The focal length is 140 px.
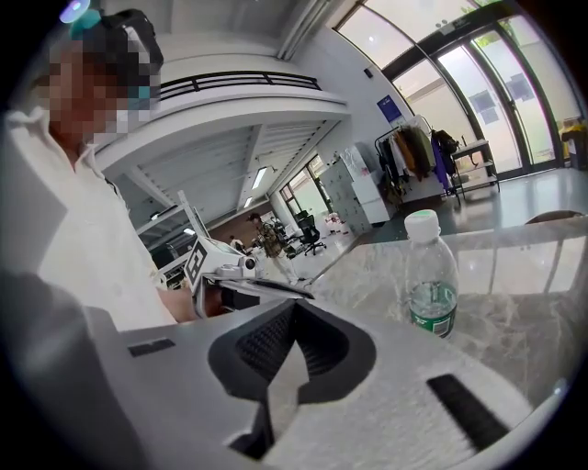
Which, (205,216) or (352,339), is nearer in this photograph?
(352,339)

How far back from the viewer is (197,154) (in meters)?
1.880

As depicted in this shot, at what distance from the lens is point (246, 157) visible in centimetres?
276.3

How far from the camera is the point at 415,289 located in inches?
4.31

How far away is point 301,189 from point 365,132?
2623 millimetres

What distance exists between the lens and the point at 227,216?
14.340ft

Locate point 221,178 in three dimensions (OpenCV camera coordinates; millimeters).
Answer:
(-1813, -1308, 3061)

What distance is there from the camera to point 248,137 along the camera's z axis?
221.6 cm

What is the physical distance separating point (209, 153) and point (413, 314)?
2.962m

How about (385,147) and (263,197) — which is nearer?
(385,147)

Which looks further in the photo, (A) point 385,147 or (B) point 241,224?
(B) point 241,224

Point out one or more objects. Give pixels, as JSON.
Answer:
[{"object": "bottle", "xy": [431, 274]}]

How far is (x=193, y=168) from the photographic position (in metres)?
2.132

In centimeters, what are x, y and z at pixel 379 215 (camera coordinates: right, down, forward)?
(176.2, -33.9, 262.2)

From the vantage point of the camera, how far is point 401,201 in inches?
88.71

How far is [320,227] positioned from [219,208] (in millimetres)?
3339

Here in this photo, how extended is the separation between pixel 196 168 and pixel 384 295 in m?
3.145

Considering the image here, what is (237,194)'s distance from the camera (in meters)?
4.203
